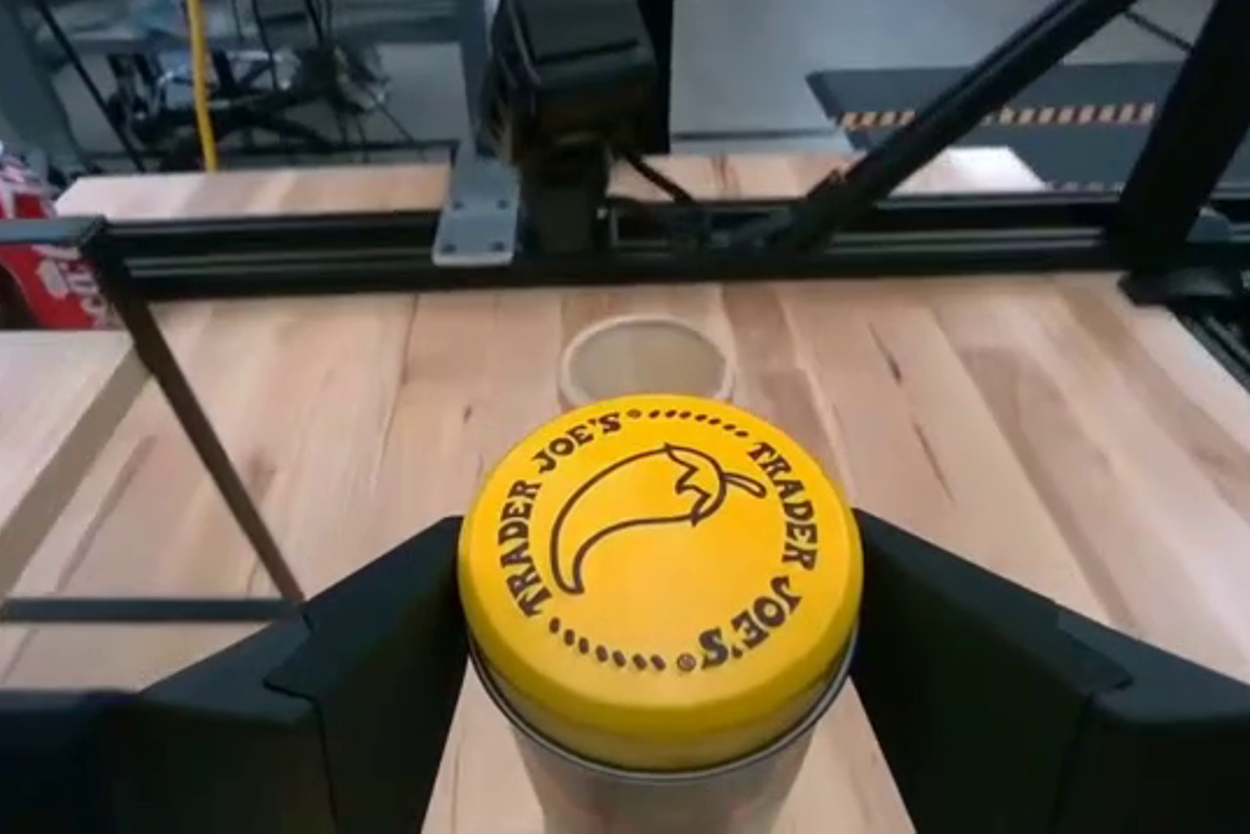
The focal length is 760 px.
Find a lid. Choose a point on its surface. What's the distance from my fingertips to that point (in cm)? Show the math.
Where the fingertips would meet: at (655, 554), depth ≈ 11.0 cm
Lid: at (662, 567), depth ≈ 8.4 cm
Ahead = object depth - fingertip depth = 8.4 - 11.0 = -2.6 cm
Right of the fingertips ≈ -0.2 cm
Down from the fingertips ≈ -0.3 cm
Distance = sqrt(ahead^2 + right^2 + down^2) = sqrt((-2.6)^2 + (-0.2)^2 + (-0.3)^2) = 2.6 cm
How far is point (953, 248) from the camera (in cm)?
47.0
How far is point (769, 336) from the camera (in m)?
0.438
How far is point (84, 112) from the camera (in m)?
2.531
